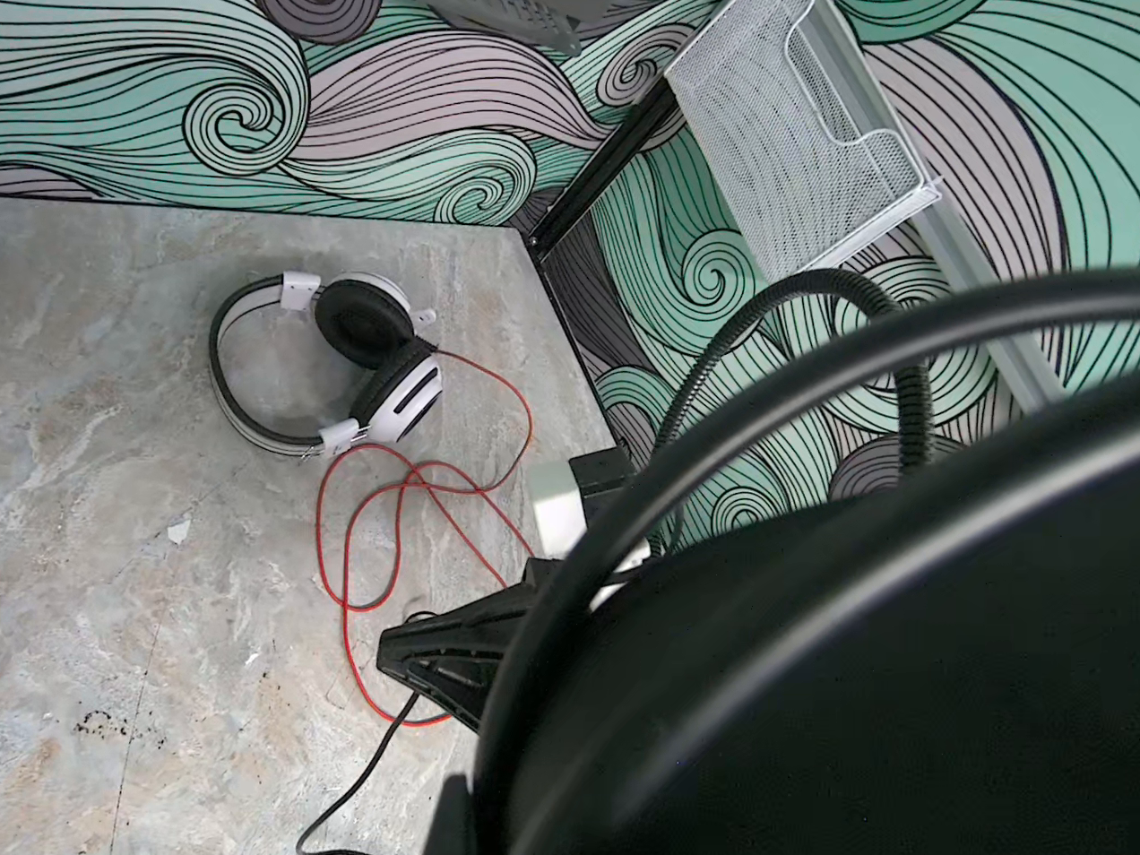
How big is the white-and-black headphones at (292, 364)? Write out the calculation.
Physical size ~ 21.0 cm
Endpoints: (211, 373), (435, 349)
Size in pixels = sqrt((435 - 211)**2 + (373 - 349)**2) = 225 px
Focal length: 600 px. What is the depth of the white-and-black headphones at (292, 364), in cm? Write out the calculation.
Depth = focal length * physical size / size in pixels = 600 * 21.0 / 225 = 56.0 cm
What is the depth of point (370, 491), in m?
0.60
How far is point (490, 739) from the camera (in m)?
0.09
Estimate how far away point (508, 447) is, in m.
0.72
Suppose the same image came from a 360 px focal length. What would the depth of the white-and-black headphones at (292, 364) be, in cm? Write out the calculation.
Depth = focal length * physical size / size in pixels = 360 * 21.0 / 225 = 33.6 cm
